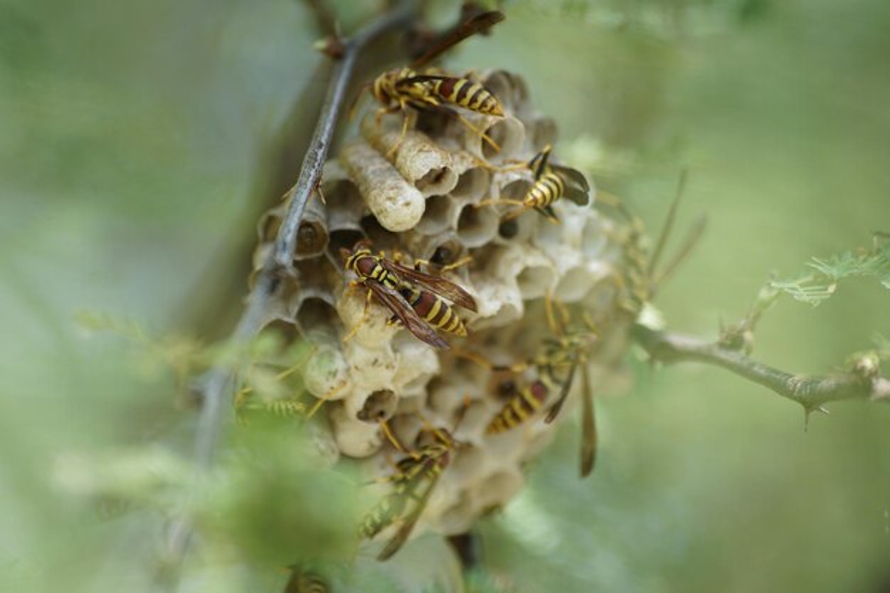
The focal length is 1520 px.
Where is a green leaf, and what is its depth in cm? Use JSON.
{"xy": [838, 272], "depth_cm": 18.3}
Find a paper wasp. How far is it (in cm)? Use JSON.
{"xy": [569, 363], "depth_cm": 21.0}
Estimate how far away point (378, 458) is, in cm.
20.3
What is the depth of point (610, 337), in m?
0.221
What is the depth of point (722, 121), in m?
0.280
